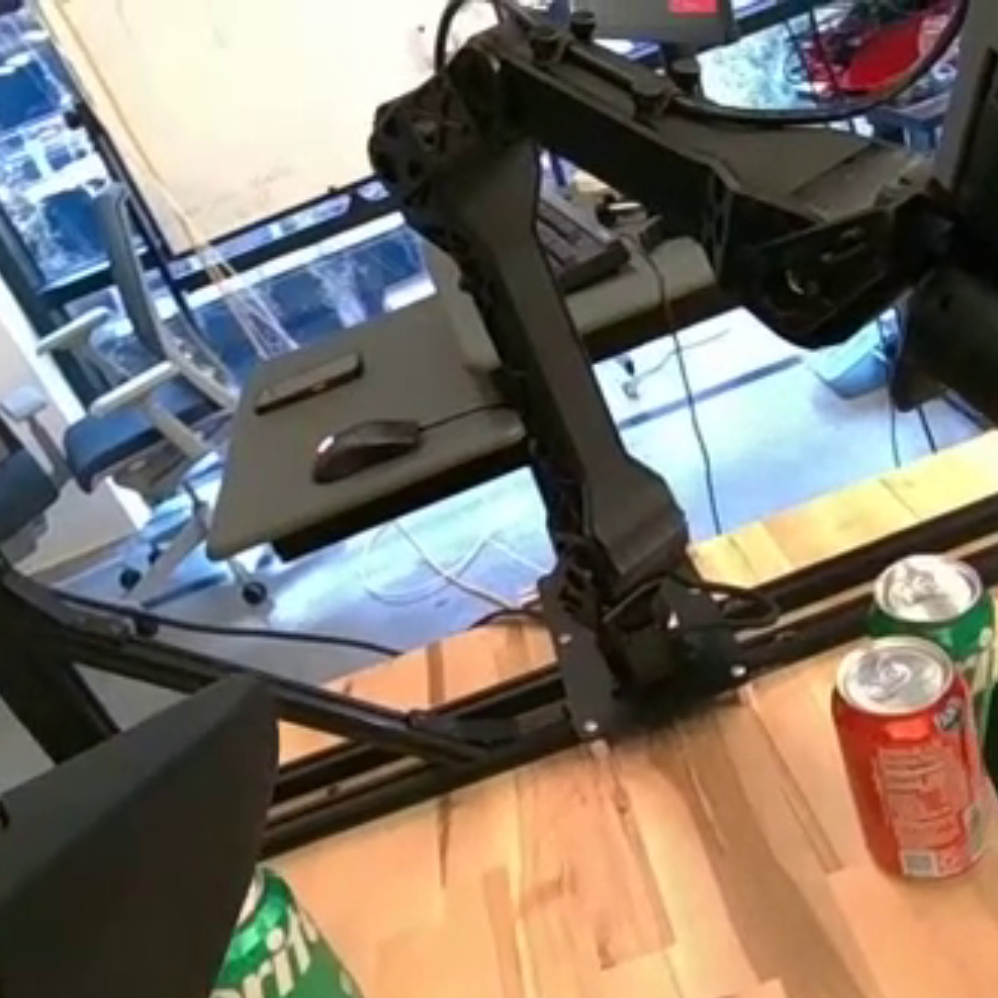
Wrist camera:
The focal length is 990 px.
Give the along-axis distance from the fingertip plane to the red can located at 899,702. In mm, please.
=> 310 mm
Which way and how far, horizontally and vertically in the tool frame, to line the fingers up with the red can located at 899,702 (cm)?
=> Right 14.5 cm; down 17.5 cm
